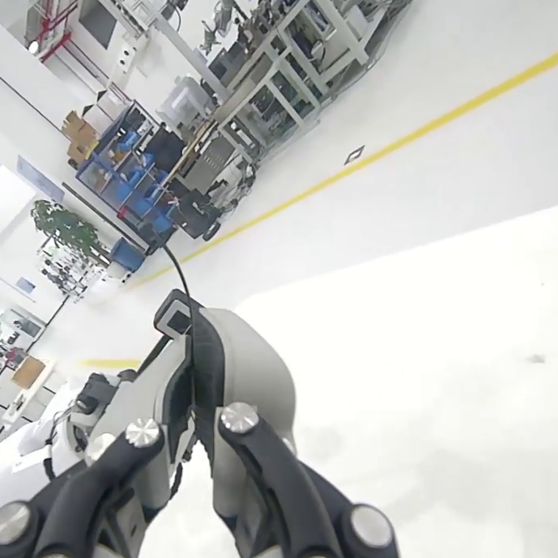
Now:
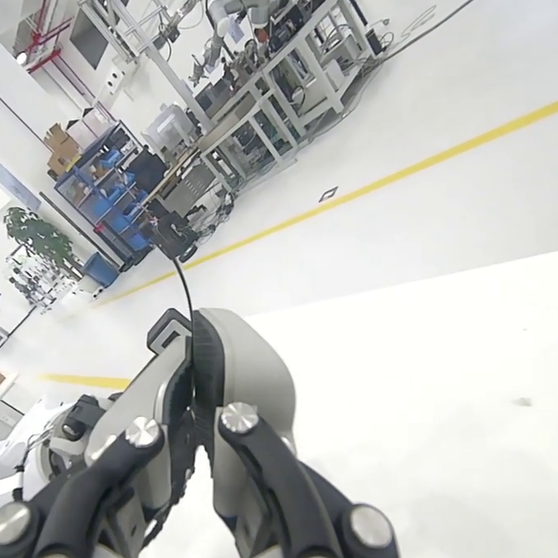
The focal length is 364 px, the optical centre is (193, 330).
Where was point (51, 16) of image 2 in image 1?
out of view
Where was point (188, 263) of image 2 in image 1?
[211, 241]
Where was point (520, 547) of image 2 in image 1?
[523, 499]
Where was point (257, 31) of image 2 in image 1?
out of view
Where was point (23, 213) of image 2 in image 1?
[48, 205]
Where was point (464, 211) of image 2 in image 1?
[505, 160]
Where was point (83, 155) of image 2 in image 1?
[100, 141]
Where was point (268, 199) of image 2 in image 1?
[291, 167]
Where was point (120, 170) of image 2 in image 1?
[138, 152]
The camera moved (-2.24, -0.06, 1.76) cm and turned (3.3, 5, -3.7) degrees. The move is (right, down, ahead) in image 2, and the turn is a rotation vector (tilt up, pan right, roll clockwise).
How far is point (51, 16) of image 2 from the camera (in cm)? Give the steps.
Same point in image 1: out of view, so can't triangulate
Depth ≈ 575.7 cm
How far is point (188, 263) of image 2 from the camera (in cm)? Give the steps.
Same point in image 1: (211, 241)
Lens distortion: small
Without the rotation = (211, 241) rotated by (-3.3, -5, 3.7) degrees = (184, 263)
Shift in x = 184 - 188 = -4 px, too small to triangulate
Depth ≈ 384.0 cm
